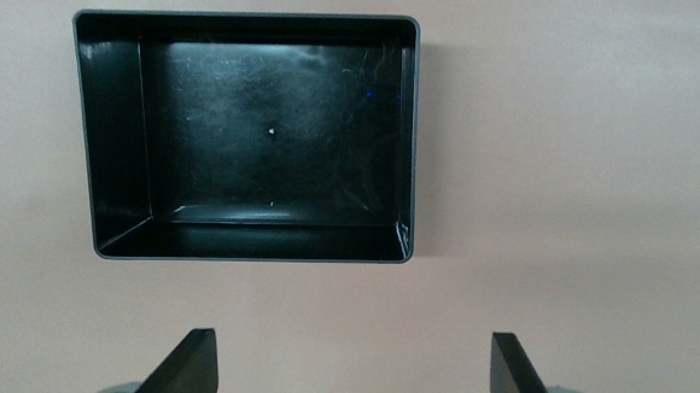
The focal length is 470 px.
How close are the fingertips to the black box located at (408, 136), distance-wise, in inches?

That's about 13.9 inches.

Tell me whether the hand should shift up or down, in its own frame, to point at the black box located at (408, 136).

You'd move up.

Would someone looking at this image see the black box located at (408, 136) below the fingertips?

No.

